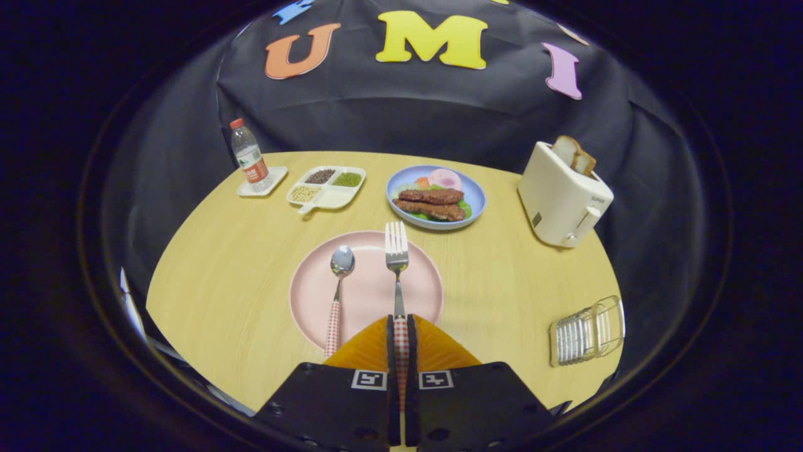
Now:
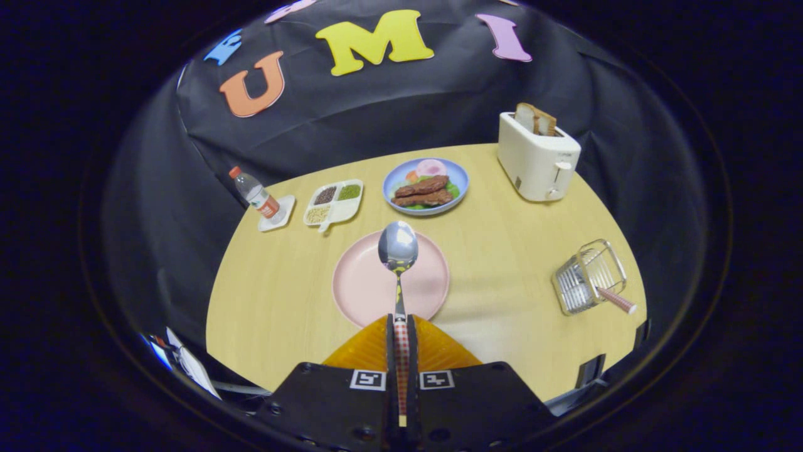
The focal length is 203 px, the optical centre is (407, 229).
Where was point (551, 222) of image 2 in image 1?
[557, 266]
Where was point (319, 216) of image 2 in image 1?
[305, 195]
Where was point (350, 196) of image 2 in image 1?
[347, 184]
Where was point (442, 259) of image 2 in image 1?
[437, 280]
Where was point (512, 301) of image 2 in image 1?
[503, 346]
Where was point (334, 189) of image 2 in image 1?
[331, 173]
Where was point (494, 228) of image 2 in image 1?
[500, 259]
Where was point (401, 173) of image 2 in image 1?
[411, 176]
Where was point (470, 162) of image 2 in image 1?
[487, 185]
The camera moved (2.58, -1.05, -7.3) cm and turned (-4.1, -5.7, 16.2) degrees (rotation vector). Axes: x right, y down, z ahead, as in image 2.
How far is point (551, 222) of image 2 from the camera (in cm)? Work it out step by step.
In image 1: (557, 266)
Lens distortion: too large to triangulate
Estimated depth: about 35.5 cm
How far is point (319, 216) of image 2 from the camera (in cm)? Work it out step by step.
In image 1: (305, 195)
Lens distortion: too large to triangulate
Estimated depth: about 46.2 cm
